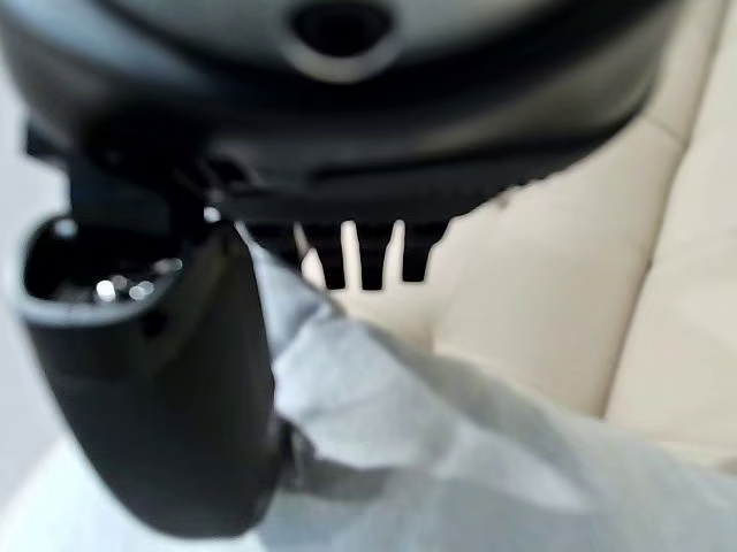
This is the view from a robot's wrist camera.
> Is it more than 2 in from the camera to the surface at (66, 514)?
Yep.
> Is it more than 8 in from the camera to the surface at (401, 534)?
Nope.
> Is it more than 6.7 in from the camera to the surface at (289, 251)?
Nope.
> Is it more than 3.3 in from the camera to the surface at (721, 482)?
Yep.
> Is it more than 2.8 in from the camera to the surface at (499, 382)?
Yep.
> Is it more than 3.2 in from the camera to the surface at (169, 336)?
Nope.
